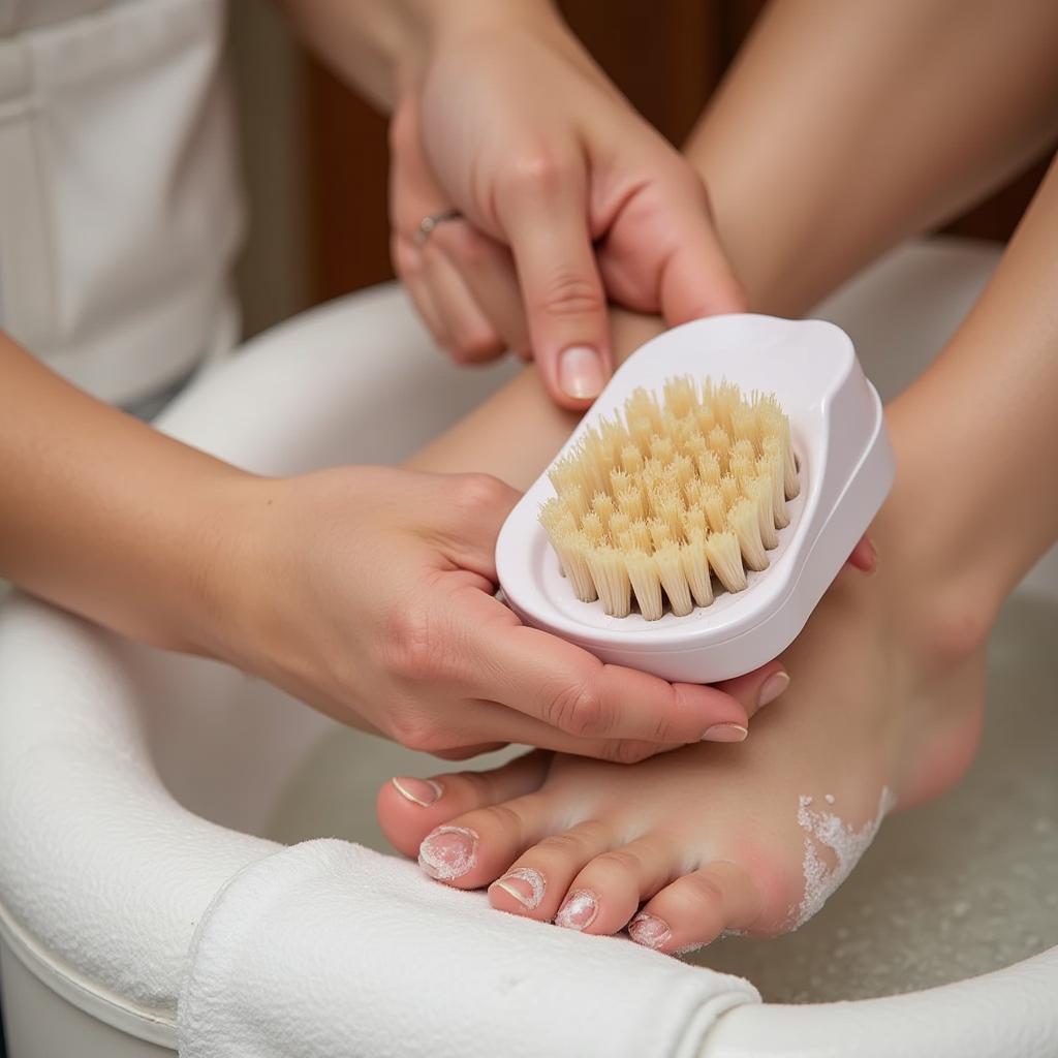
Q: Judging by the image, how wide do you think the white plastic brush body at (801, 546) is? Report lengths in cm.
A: Roughly 7.9 cm.
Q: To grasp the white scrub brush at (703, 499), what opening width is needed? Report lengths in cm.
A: My estimate is 8.0 cm.
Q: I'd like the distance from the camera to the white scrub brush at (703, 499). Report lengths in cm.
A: It's about 57.4 cm away.
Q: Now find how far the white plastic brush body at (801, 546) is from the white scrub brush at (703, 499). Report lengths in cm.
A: I get 2.9 cm.
